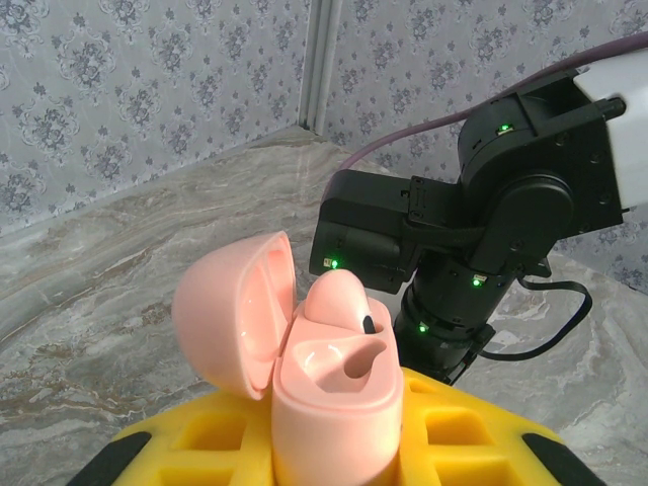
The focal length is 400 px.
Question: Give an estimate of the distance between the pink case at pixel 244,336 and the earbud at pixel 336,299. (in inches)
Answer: 0.8 in

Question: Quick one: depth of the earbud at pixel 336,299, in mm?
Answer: 74 mm

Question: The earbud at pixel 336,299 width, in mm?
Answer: 11 mm

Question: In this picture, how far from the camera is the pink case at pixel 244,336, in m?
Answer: 0.061 m

